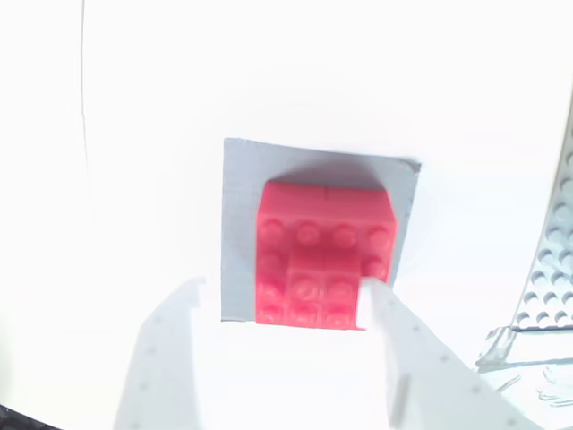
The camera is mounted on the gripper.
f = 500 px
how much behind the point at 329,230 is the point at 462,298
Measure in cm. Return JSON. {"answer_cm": 3.2}
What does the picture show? A stack of red toy bricks sits on a grey square on a bright white surface, with pale, blurry gripper fingers at the bottom and a studded grey object at the right edge.
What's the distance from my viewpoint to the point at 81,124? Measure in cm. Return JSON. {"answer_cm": 12.2}
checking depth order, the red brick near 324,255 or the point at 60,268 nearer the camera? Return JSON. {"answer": "red brick near 324,255"}
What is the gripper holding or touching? Its fingers are by the red toy bricks, but it's not clear whether they are touching them.
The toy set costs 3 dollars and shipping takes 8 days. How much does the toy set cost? 3 dollars
